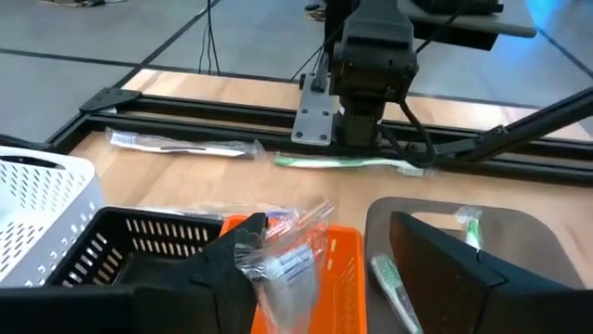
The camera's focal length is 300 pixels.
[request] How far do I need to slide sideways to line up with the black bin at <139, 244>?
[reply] 0.156 m to the left.
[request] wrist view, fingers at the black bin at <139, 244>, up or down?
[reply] Down.
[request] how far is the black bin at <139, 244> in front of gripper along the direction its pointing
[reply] 0.135 m.
